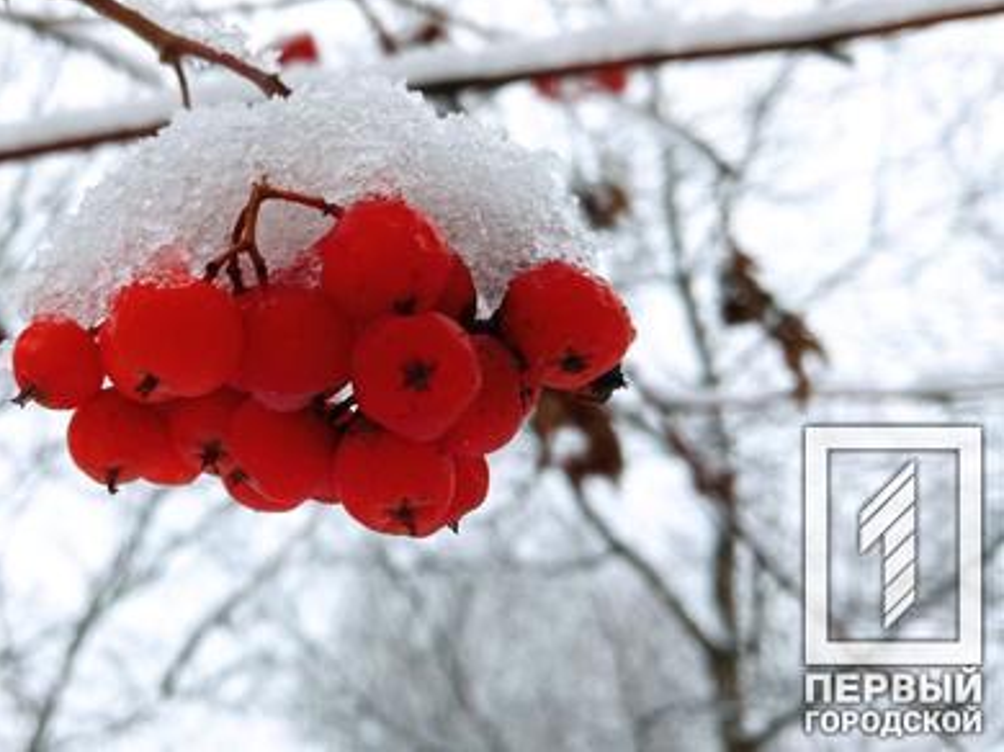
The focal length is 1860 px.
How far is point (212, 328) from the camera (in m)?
0.131
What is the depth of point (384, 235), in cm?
13.0
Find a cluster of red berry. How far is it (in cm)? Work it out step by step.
Pixel: (323, 369)
Opposite edges: (19, 395), (632, 338)
Size in pixels = √((632 − 19)² + (395 − 338)²) = 616 px
Actual size ≈ 4.4 cm
Depth = focal length × actual size / size in pixels = 1860 × 4.4 / 616 = 13.3 cm
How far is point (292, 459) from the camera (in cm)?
13.3
